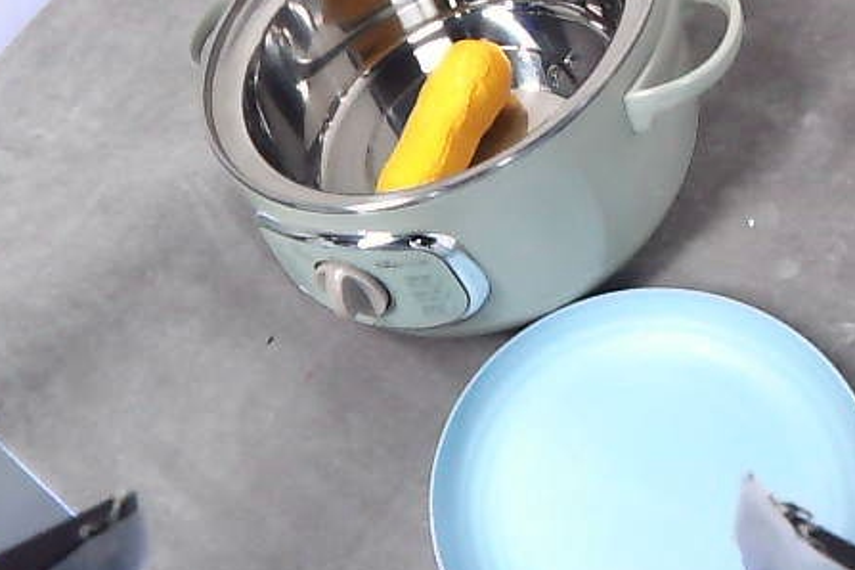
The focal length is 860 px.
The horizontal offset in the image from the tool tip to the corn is 7 mm to the right.
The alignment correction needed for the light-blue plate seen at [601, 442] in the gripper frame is 76 mm to the right and 124 mm down.
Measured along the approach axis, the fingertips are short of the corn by 353 mm.
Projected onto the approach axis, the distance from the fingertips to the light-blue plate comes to 264 mm.
